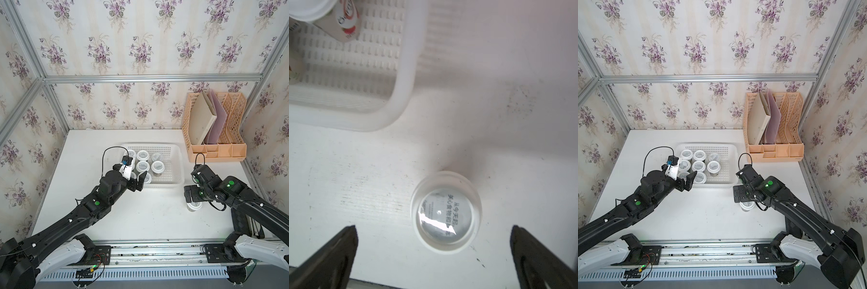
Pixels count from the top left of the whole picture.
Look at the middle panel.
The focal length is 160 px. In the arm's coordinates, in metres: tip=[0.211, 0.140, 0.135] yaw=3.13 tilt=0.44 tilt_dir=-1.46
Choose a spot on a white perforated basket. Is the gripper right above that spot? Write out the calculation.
White perforated basket: pixel (405, 94)
Going straight down, the gripper lands at: (434, 199)
Offset right in the image ≈ -0.021 m
Offset up in the image ≈ 0.084 m
Image right, in the arm's axes = (cos(yaw), sin(yaw)) = (cos(3.13), sin(3.13)) = (-1.000, 0.012)
Image up, in the arm's axes = (-sin(yaw), cos(yaw)) = (-0.012, -1.000)
Move = offset right * image right + offset up * image up = -0.021 * (-1.000, 0.012) + 0.084 * (-0.012, -1.000) = (0.020, -0.084) m
Target = tip + move = (0.211, 0.140) + (0.020, -0.084) = (0.231, 0.056) m
Distance to move = sqrt(0.020^2 + (-0.084)^2) = 0.086 m
Lined up (within 0.02 m)? 0.086 >= 0.02, so no
